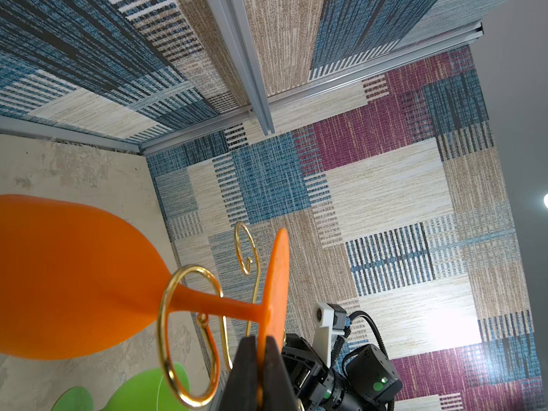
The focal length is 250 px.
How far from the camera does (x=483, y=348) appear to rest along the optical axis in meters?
0.764

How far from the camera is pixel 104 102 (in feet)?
1.484

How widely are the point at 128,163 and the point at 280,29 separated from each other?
0.476 metres

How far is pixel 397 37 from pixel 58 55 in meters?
0.638

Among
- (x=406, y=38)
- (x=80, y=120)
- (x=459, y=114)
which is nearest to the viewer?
(x=80, y=120)

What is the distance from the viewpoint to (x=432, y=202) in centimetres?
72.5

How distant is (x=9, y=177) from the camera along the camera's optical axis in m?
0.339

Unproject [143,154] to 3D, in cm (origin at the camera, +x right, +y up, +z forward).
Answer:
(-39.9, 14.5, 74.2)

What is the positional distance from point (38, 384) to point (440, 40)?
3.348ft

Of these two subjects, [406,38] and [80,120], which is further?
[406,38]

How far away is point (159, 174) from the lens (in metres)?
0.774

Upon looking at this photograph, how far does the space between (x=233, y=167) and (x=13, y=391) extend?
60.2cm

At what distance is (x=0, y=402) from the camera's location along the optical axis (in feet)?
0.890

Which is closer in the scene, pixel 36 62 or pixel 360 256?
pixel 36 62

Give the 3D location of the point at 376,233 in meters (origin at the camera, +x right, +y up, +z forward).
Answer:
(0.290, -0.076, 0.744)

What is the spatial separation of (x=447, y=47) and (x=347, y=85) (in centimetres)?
26.1

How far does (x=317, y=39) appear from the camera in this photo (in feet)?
1.555

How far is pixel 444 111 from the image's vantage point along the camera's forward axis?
708 mm

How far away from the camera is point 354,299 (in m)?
0.768

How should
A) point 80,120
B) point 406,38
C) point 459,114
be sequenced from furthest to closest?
point 459,114 → point 406,38 → point 80,120

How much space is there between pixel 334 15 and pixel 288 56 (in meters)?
0.117

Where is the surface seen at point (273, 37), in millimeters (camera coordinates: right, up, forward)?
(-2, 266, 429)

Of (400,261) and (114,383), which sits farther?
(400,261)
